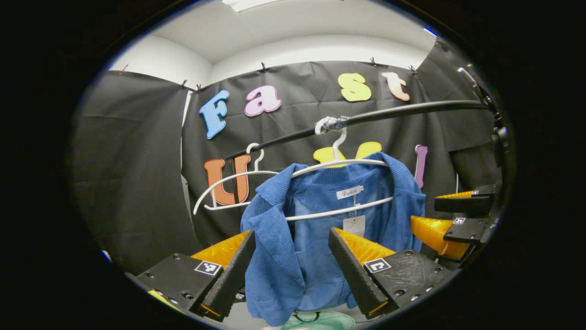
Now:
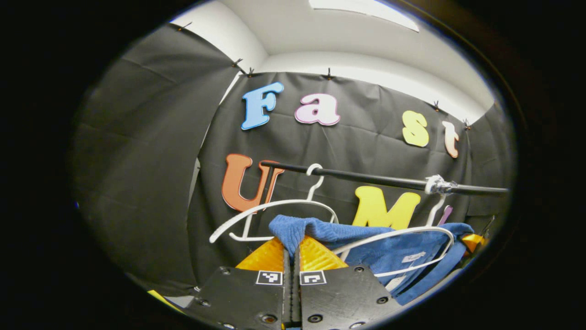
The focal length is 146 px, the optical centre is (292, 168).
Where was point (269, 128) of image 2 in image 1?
[228, 130]
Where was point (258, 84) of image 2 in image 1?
[208, 96]
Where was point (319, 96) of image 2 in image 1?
[259, 89]
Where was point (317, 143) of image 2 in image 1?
[268, 128]
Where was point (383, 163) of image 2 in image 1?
hidden
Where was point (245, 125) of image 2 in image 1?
[209, 134]
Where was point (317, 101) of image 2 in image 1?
[259, 93]
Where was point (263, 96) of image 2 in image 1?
[214, 106]
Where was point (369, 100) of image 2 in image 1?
[303, 77]
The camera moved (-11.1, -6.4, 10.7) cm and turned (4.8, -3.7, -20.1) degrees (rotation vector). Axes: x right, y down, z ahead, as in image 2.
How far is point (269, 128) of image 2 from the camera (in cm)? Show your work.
Match in image 1: (228, 130)
Lens distortion: too large to triangulate
Depth by eye ≈ 68.3 cm
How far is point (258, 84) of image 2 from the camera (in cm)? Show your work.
Match in image 1: (208, 96)
Lens distortion: too large to triangulate
Depth by eye ≈ 74.2 cm
